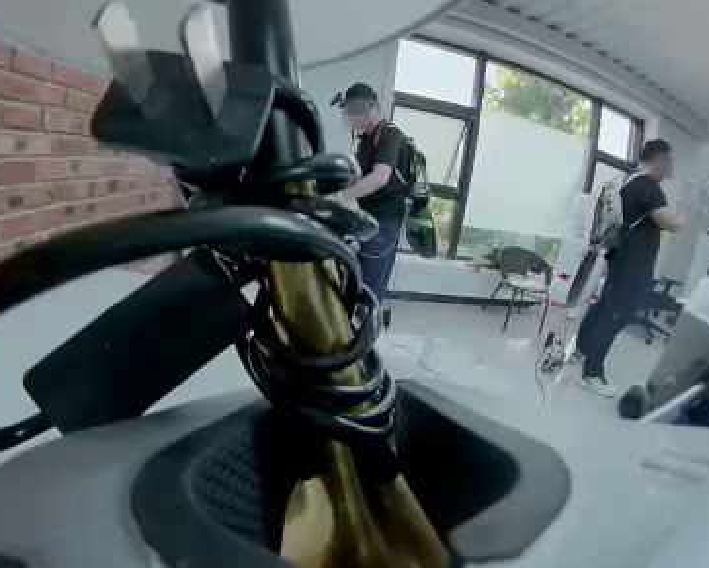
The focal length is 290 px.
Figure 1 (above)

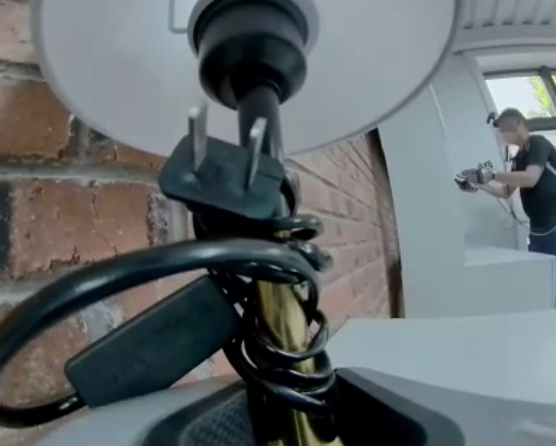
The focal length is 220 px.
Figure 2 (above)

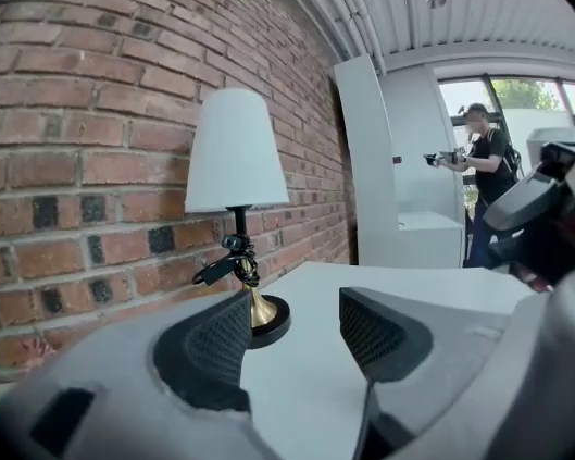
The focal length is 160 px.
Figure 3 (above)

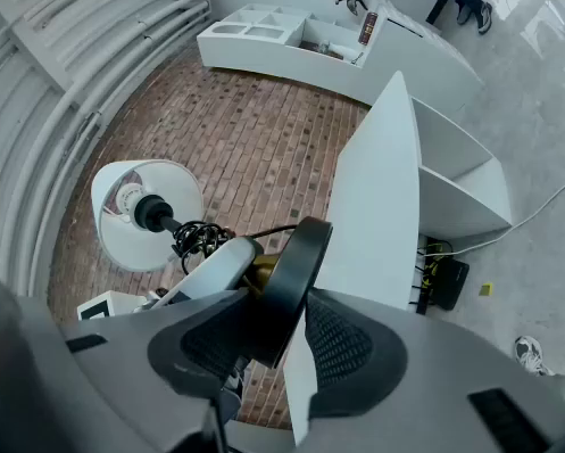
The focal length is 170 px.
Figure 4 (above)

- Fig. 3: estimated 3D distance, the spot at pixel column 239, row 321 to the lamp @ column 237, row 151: 0.2 m
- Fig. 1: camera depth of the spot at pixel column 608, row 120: 2.5 m
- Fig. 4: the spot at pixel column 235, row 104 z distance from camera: 1.0 m
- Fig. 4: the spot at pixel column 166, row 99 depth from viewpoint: 0.9 m
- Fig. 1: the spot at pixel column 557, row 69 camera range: 2.2 m
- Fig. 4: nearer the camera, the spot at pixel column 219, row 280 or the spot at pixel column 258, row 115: the spot at pixel column 219, row 280
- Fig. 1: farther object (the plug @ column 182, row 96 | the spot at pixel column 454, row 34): the spot at pixel column 454, row 34
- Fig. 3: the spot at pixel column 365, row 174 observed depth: 0.9 m
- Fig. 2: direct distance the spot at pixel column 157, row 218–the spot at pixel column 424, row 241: 0.9 m
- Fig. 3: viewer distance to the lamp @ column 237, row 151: 0.2 m
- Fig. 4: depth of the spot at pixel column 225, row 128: 0.9 m
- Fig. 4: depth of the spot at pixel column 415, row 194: 0.3 m
